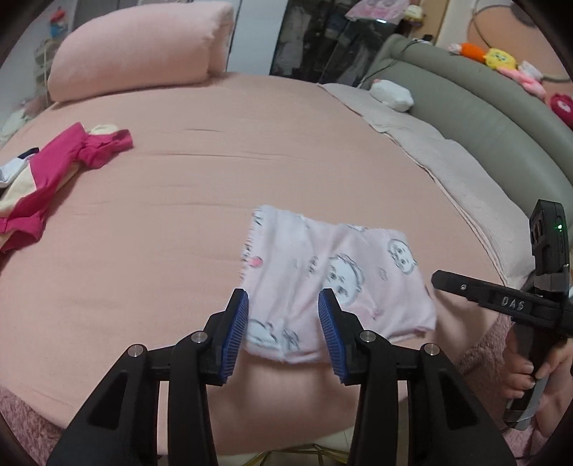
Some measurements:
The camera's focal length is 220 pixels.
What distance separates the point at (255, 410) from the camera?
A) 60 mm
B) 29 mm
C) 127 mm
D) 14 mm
C)
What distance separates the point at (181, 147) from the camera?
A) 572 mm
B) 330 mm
B)
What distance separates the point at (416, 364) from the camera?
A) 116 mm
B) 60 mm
B)
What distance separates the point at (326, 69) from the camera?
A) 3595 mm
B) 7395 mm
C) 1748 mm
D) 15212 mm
C)
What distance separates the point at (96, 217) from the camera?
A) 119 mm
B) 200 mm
B)
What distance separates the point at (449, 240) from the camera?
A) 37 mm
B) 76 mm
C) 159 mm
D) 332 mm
D)
